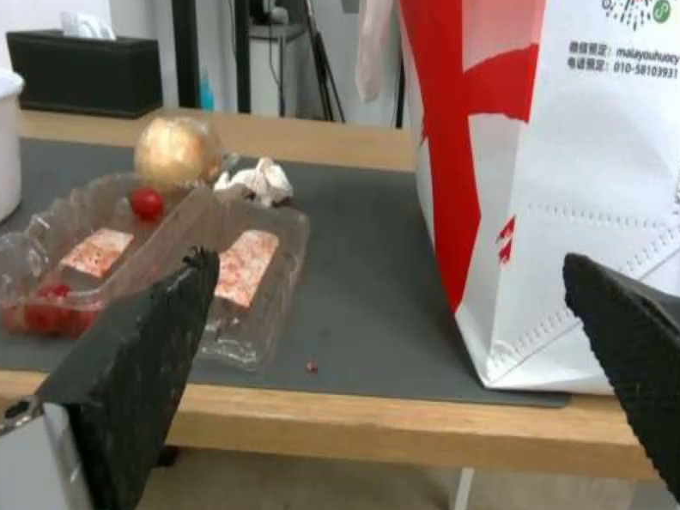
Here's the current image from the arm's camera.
How far from the camera would you say the point at [30, 490] is?
=> ~6.5cm.
How far from the camera would you say the point at [604, 225] is?
=> ~23.9cm.
How far from the camera would you say the point at [455, 387] is?
=> ~28.1cm.
How far from the camera would you say the point at [434, 128] is?
=> ~28.4cm.
How far from the camera would you say the point at [464, 275] is?
=> ~28.0cm.
